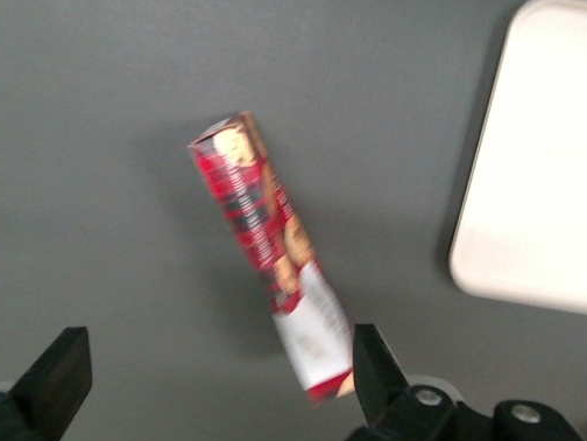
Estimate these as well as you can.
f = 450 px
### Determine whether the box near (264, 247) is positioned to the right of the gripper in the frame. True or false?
true

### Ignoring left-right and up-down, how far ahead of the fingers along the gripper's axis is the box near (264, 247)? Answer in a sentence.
The box near (264, 247) is 172 mm ahead.

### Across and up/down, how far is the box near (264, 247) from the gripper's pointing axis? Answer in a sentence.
You'd move 23 mm right and 25 mm down.

